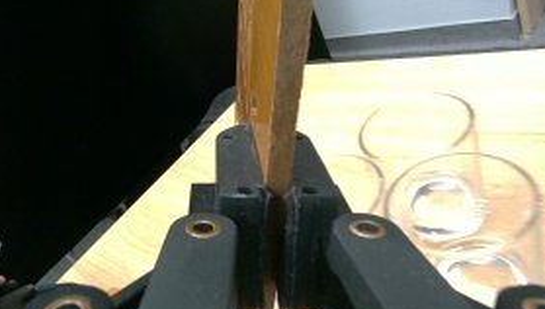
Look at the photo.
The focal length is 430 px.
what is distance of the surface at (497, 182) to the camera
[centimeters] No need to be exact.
~25cm

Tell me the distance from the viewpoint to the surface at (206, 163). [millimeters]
~544mm

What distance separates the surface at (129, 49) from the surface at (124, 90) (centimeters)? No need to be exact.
~14cm

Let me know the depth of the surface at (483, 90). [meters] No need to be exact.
~0.43m

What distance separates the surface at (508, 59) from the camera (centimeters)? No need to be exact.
~44cm

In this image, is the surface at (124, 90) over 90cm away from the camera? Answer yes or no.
yes

